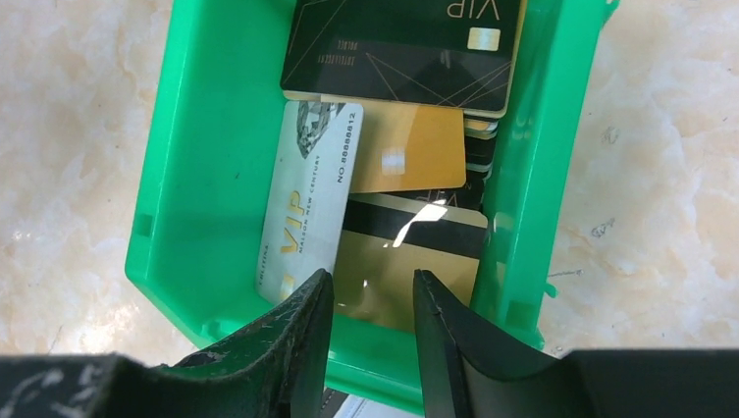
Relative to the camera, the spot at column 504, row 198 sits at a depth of 135 mm.
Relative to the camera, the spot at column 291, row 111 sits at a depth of 172 mm.
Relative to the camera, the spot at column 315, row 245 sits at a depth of 157 mm.
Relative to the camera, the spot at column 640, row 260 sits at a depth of 166 mm.
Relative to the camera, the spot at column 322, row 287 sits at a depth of 125 mm.
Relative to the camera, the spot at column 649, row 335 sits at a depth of 165 mm.
